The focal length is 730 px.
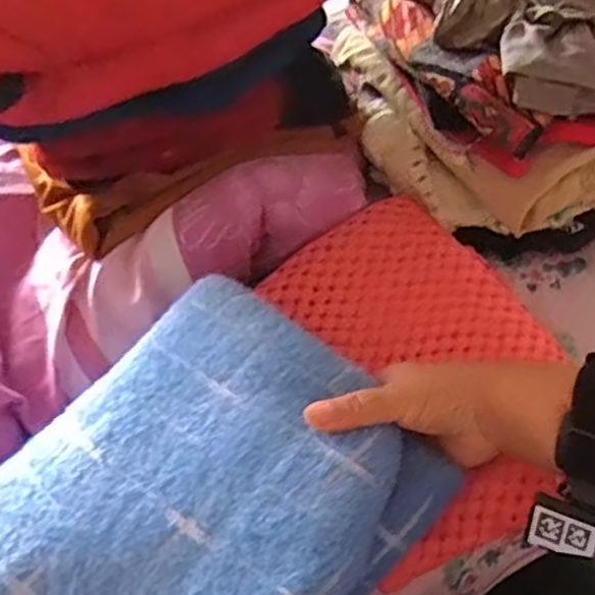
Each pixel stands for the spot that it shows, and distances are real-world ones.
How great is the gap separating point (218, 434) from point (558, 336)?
25.3 cm

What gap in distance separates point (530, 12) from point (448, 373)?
267mm

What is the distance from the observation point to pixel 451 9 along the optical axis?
53.4cm

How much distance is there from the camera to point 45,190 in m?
0.594

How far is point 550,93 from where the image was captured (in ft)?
1.570

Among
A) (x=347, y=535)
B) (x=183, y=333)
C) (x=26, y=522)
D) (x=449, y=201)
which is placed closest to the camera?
(x=347, y=535)

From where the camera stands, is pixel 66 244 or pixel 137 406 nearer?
pixel 137 406

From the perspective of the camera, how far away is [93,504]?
16.32 inches

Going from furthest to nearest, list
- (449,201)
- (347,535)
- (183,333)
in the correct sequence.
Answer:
(449,201) > (183,333) > (347,535)

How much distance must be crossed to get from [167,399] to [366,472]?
12.6cm

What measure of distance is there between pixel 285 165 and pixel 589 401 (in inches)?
11.70

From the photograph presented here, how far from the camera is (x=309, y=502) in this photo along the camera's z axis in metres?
0.380

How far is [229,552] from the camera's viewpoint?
0.381 meters

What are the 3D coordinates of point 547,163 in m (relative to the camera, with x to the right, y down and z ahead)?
(0.174, -0.093, 0.491)

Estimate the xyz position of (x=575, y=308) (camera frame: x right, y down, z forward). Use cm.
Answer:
(20.7, 0.8, 51.5)

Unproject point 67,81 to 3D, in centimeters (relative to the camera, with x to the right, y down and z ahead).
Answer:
(-11.9, -11.5, 45.7)

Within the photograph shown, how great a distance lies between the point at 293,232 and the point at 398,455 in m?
0.228

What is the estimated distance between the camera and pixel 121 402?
451 millimetres

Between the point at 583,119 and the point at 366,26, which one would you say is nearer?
the point at 583,119

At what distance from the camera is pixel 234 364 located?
440mm

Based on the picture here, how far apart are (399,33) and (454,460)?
332 mm

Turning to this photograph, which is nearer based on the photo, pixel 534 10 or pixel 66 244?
pixel 534 10

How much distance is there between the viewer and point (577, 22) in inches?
19.07
